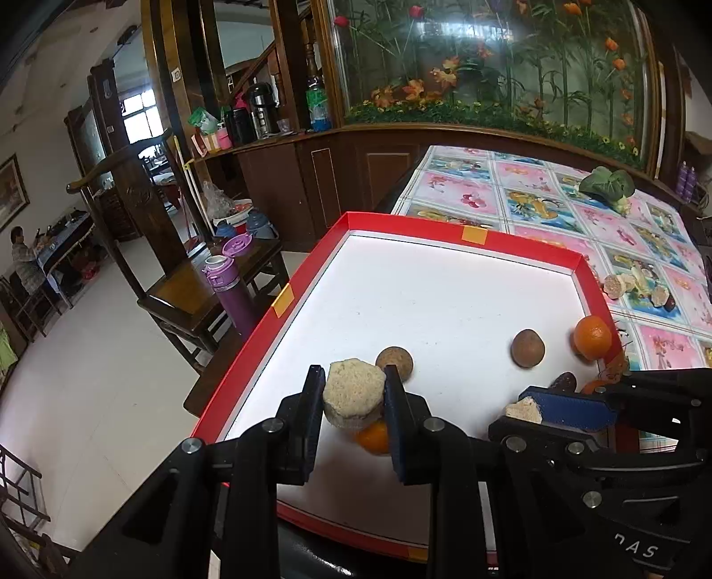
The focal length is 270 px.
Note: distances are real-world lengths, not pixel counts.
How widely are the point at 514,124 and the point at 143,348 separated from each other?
2.348 meters

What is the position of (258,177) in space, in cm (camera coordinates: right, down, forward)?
(-55.7, -72.4, 142.8)

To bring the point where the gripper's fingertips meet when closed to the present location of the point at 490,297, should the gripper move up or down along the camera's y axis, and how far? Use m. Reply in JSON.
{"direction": "up", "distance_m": 0.038}

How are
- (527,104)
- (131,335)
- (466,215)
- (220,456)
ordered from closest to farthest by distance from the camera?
(220,456)
(466,215)
(527,104)
(131,335)

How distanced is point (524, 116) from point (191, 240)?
250.5 centimetres

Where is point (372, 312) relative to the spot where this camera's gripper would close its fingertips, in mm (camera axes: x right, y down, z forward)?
(15, -26, 79)

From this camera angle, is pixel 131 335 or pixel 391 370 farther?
pixel 131 335

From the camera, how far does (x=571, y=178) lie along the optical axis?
0.426 m

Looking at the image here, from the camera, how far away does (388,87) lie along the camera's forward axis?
3.474ft

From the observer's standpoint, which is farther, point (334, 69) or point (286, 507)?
point (334, 69)

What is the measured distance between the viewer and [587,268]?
0.193 meters

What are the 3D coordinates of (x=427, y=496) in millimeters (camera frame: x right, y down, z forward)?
(39, 101, 112)

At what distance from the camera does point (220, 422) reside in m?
0.140

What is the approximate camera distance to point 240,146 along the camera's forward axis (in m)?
1.311

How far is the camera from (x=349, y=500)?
0.115 meters

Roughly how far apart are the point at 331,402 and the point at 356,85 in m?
1.537

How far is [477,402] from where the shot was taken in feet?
0.483

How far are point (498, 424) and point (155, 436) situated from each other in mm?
1320

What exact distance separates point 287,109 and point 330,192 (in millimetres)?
561

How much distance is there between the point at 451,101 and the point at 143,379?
2.111 m

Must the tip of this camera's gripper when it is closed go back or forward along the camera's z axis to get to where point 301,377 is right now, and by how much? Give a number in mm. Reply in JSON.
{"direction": "forward", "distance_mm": 42}

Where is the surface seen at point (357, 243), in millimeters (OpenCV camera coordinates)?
(4, -59, 278)

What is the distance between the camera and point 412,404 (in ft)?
0.300

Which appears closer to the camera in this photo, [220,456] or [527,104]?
[220,456]

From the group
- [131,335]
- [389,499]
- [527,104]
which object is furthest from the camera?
[131,335]

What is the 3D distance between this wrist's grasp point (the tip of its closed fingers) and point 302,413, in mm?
47

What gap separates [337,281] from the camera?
0.239 metres
